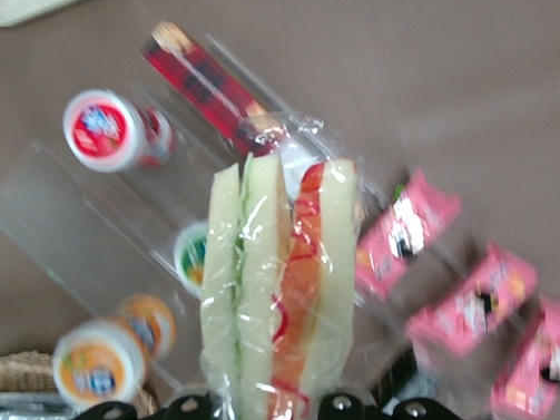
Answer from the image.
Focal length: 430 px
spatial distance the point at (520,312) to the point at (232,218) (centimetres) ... 44.8
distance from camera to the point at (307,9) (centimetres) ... 46.7
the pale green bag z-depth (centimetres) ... Pale green bag not found.
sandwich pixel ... (278,296)
